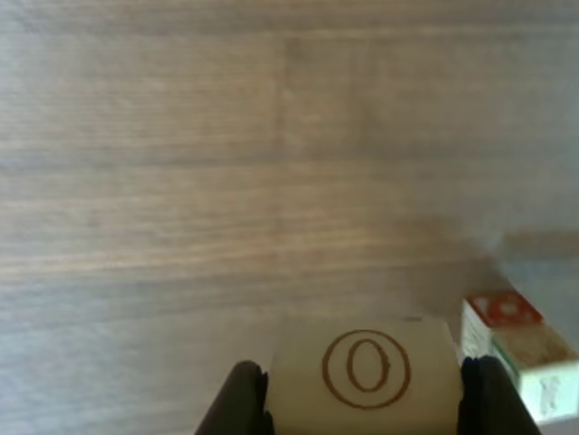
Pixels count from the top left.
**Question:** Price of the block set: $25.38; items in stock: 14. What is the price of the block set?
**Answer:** The block set costs $25.38.

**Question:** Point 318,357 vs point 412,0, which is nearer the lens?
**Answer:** point 318,357

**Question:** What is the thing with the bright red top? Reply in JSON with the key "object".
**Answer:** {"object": "block"}

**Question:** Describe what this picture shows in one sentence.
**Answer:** A black gripper holds a pale block marked with a brown ring-shaped symbol above a wood-grain surface, with two more small blocks at the lower right.

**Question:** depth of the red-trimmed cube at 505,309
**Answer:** approximately 27.0 centimeters

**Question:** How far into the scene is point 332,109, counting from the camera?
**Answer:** approximately 24.0 centimeters

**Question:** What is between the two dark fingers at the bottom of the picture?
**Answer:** It is a pale block with a brown ring-shaped symbol on it.

